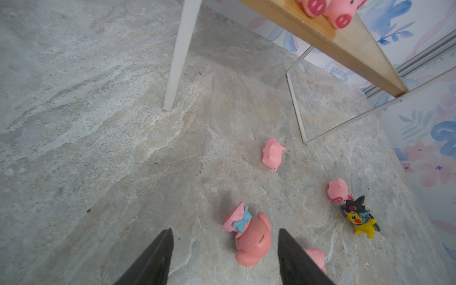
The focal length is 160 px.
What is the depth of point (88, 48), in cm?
21.5
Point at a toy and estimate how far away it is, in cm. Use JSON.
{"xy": [252, 229], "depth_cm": 18.0}
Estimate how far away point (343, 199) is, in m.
0.28
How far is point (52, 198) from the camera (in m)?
0.14
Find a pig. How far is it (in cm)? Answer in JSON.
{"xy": [339, 195], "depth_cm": 28.1}
